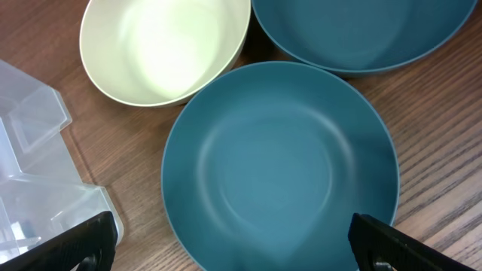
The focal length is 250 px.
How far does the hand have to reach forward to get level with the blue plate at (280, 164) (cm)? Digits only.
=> 15
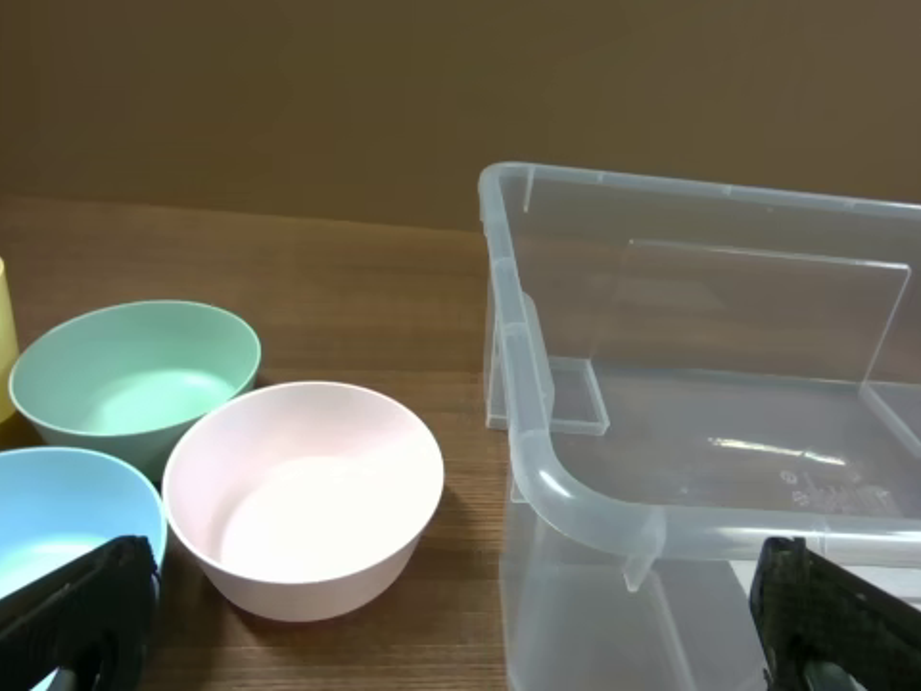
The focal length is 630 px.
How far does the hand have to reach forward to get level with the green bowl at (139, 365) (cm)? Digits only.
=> 26
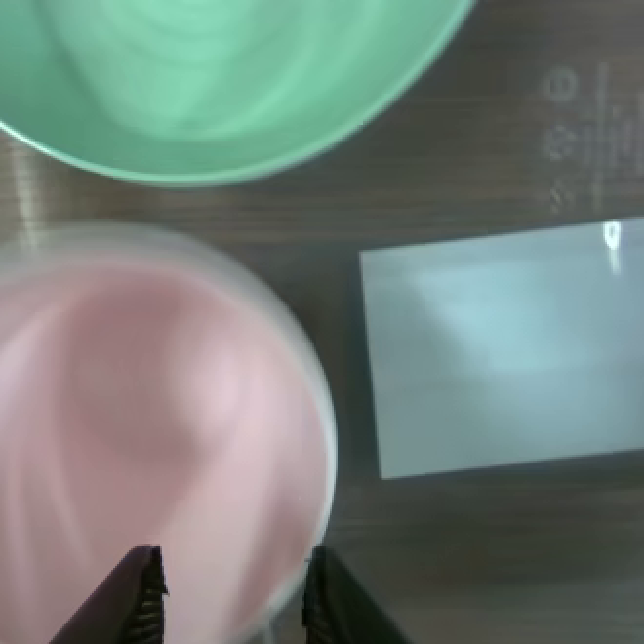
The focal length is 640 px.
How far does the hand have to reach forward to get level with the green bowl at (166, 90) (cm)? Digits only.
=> 10
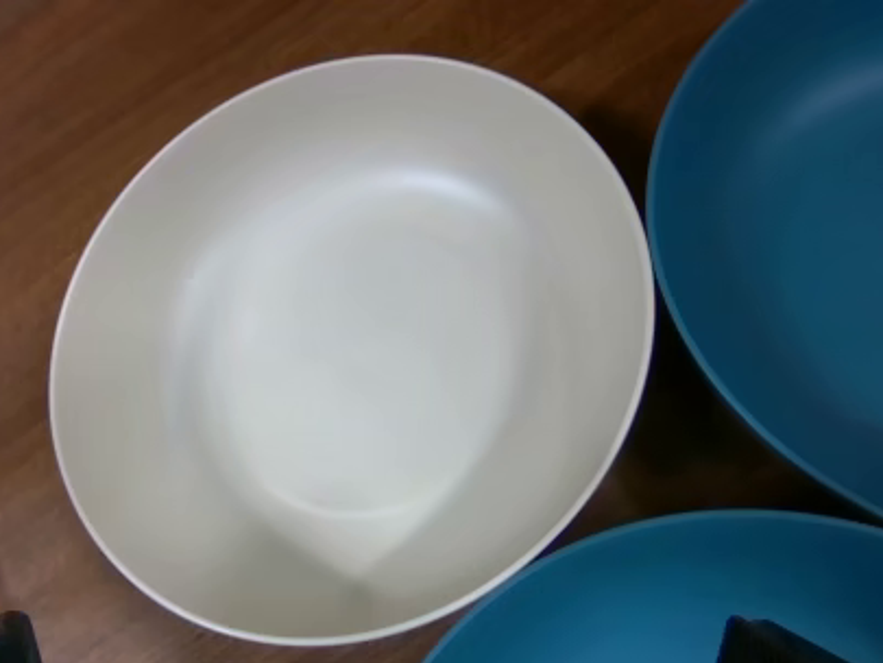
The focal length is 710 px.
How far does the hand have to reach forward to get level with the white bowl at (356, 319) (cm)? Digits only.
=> 19
